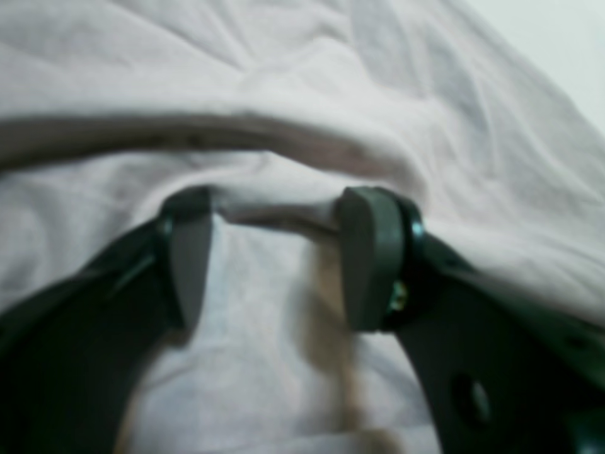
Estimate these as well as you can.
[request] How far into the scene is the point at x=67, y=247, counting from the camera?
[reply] 0.095 meters
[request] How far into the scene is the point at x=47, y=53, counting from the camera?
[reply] 0.100 meters
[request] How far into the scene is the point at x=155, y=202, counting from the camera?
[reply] 0.108 meters
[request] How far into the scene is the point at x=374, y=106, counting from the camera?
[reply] 0.144 meters
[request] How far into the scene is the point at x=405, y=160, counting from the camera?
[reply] 0.141 meters
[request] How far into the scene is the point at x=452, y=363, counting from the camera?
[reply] 0.077 meters
